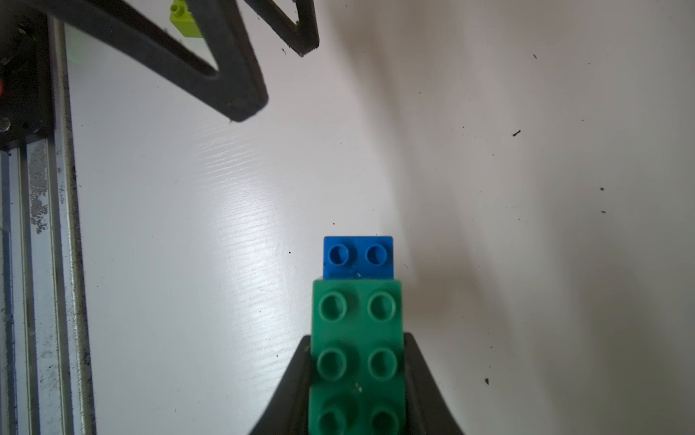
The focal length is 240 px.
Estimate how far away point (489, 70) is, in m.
0.21
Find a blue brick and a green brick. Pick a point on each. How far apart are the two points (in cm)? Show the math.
Blue brick: pixel (356, 257), depth ≈ 9.4 cm
Green brick: pixel (358, 384), depth ≈ 7.5 cm
Gap in the image plane ≈ 3.3 cm
Depth gap = 9.4 - 7.5 = 1.9 cm
Total distance = √(gap in the image plane² + depth gap²) = √(3.3² + 1.9²) = 3.8 cm
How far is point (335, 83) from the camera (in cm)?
22.3
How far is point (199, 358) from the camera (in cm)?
20.2
